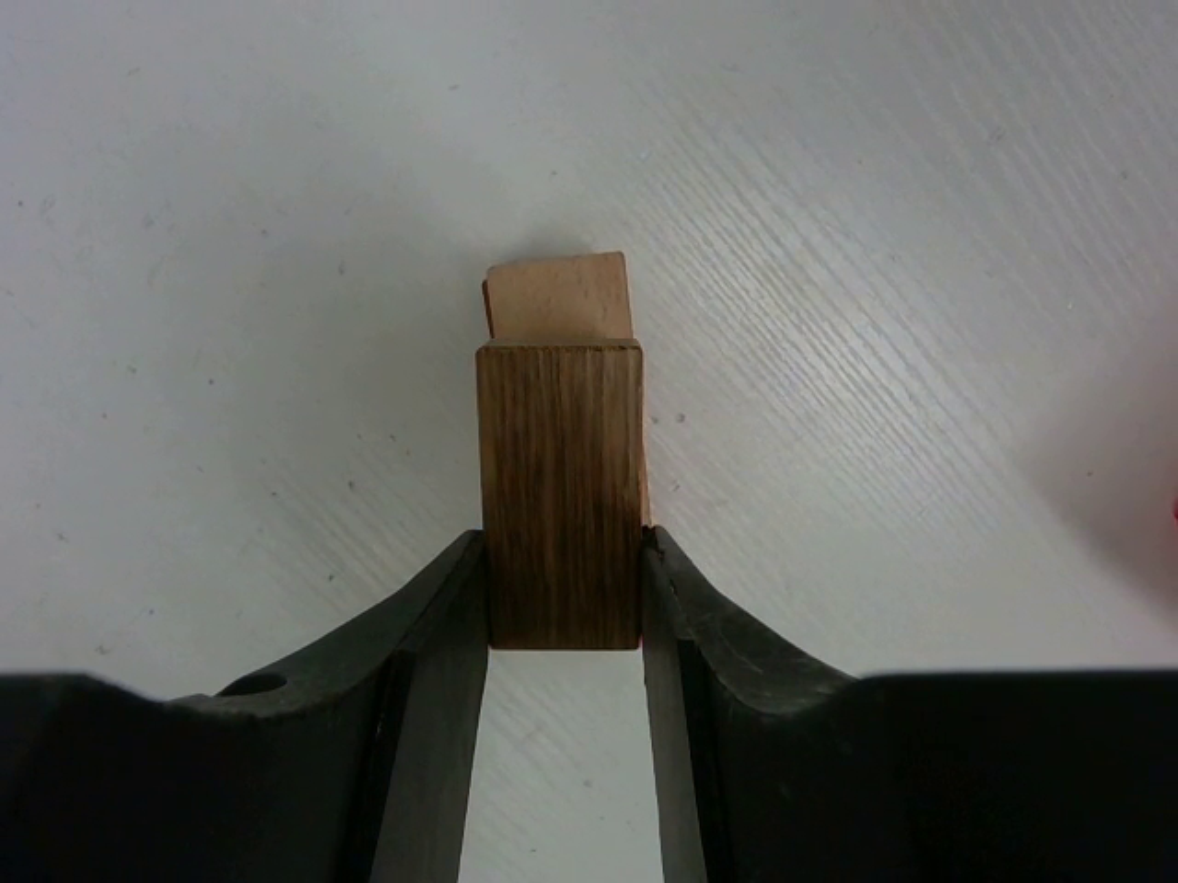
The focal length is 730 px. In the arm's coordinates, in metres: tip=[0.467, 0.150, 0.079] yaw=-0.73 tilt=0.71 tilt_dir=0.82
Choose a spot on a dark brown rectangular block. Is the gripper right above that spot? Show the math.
Dark brown rectangular block: pixel (558, 403)
Going straight down, the gripper lands at: (567, 540)
Offset right in the image ≈ -0.001 m
Offset up in the image ≈ 0.029 m
Image right, in the arm's axes = (cos(yaw), sin(yaw)) = (cos(-0.73), sin(-0.73)) = (0.745, -0.667)
Image up, in the arm's axes = (-sin(yaw), cos(yaw)) = (0.667, 0.745)
Move = offset right × image right + offset up × image up = -0.001 × (0.745, -0.667) + 0.029 × (0.667, 0.745) = (0.019, 0.022) m
Goal = tip + move = (0.467, 0.150) + (0.019, 0.022) = (0.486, 0.172) m
Length of the move = √(0.019² + 0.022²) = 0.029 m
Lined up (within 0.02 m)? 0.029 ≥ 0.02, so no
